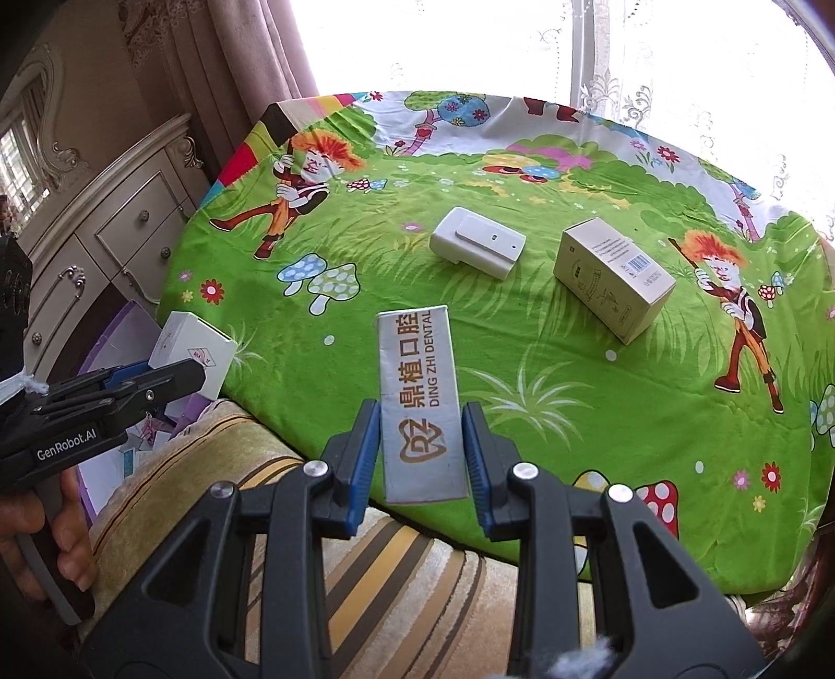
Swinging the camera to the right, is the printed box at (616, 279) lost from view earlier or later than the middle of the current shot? later
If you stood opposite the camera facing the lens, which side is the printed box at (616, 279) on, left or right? left
